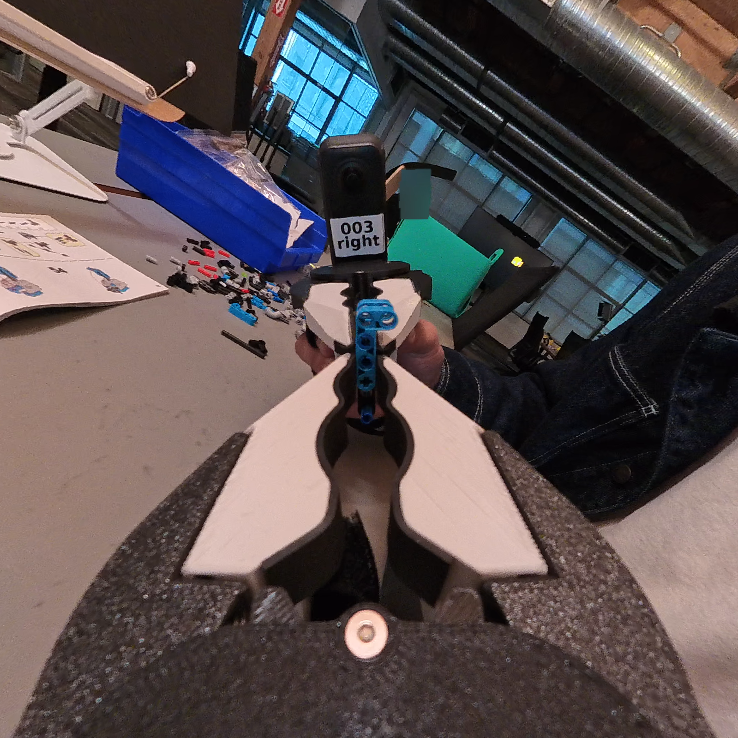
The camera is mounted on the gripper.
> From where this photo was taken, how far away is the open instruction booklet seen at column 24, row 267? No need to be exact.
27 cm.
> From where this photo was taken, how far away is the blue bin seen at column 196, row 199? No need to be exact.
57 cm.
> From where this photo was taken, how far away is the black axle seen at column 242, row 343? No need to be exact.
37 cm.
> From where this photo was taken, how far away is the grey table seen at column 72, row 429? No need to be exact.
20 cm.
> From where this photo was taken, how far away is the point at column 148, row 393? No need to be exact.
25 cm.
